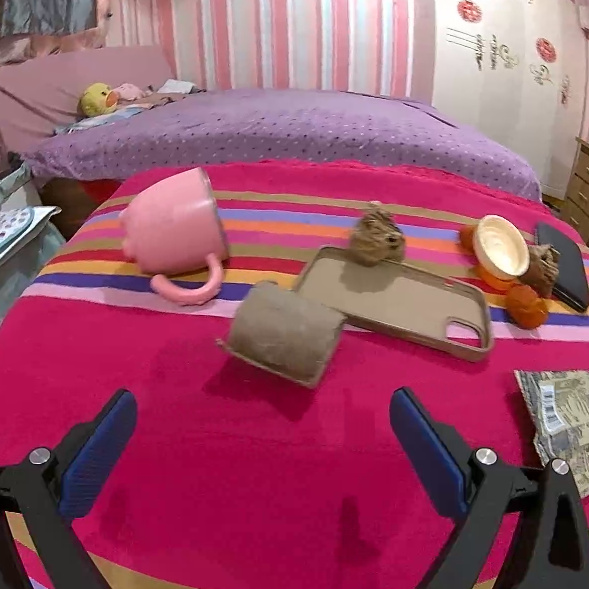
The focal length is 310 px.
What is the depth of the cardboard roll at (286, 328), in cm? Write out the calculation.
Real size ≈ 4.4 cm
Edge pixels: (268, 371), (300, 297)
Size in pixels = √((300 - 268)² + (371 - 297)²) = 81 px
Depth = focal length × real size / size in pixels = 310 × 4.4 / 81 = 16.8 cm
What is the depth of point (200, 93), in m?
2.11
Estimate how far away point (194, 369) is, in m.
0.18
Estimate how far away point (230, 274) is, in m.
0.24
